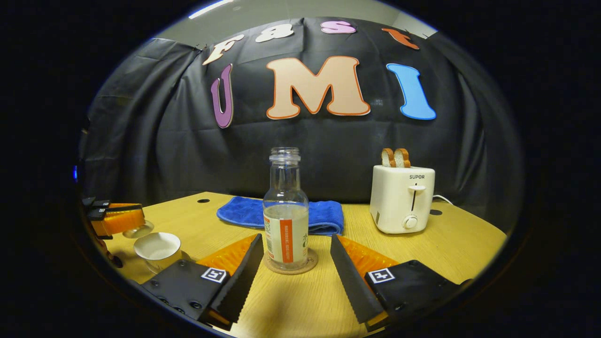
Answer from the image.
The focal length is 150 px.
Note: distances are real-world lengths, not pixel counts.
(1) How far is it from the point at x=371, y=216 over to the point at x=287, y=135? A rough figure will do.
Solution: Roughly 399 millimeters.
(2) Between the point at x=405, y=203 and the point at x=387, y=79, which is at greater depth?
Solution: The point at x=387, y=79.
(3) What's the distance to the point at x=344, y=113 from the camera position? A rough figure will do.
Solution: Roughly 437 millimeters.
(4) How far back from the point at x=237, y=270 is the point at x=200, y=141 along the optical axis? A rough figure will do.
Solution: Roughly 556 millimeters.
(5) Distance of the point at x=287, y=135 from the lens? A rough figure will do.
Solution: Roughly 505 millimeters.
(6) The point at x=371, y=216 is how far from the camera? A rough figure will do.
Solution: Roughly 377 millimeters.
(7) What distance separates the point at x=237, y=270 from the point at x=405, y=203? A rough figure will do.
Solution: Roughly 290 millimeters.
